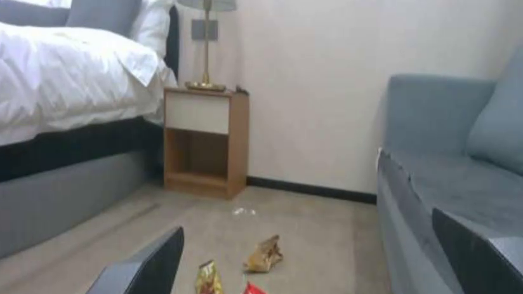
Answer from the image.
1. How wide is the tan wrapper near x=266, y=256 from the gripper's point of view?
0.086 metres
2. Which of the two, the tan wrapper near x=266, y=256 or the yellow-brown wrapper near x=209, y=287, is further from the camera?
the tan wrapper
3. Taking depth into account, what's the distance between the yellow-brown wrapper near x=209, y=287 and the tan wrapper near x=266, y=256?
0.242 metres
